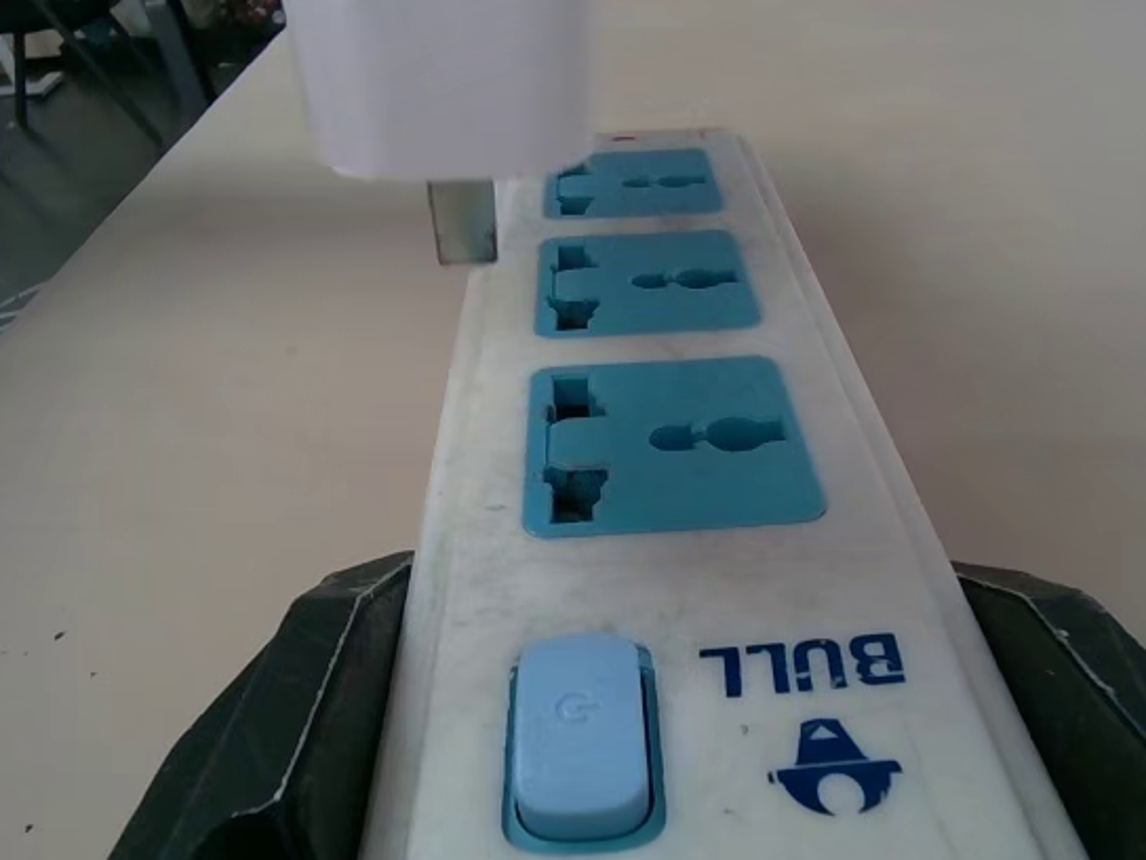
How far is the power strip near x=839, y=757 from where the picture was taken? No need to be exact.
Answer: About 7 centimetres from the camera.
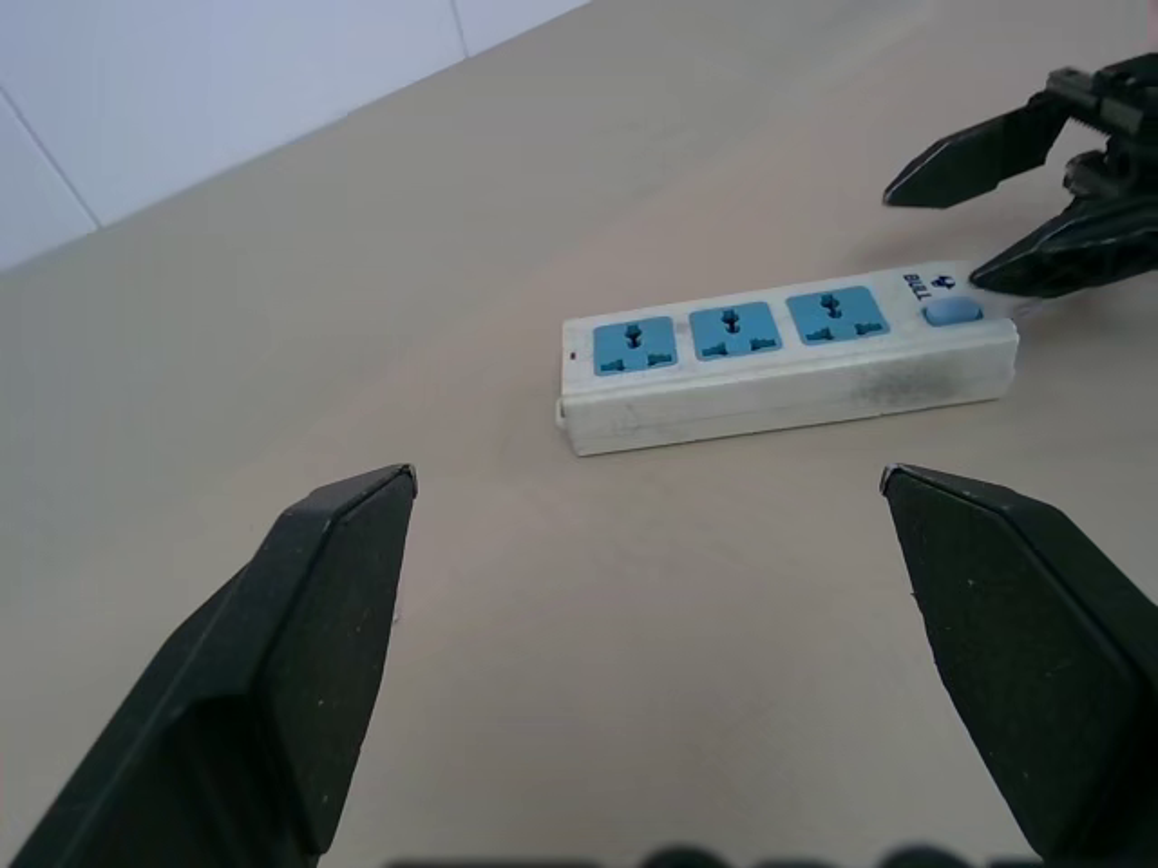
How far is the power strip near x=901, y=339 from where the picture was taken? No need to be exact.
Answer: About 27 centimetres from the camera.
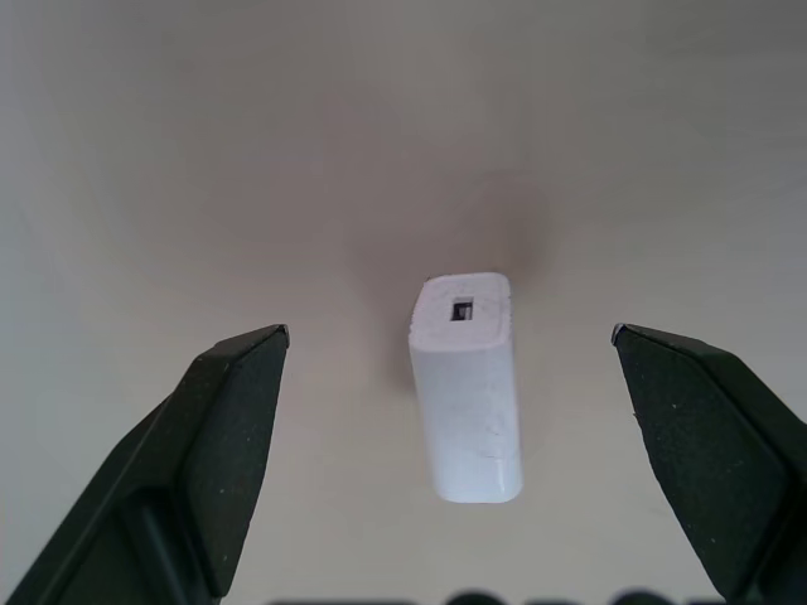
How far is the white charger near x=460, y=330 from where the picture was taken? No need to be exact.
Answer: About 10 centimetres from the camera.
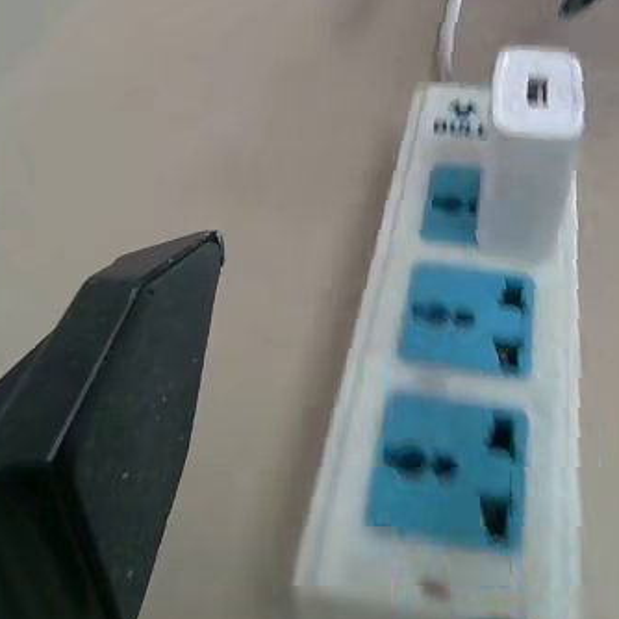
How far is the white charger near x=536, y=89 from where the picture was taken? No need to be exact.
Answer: About 19 centimetres from the camera.
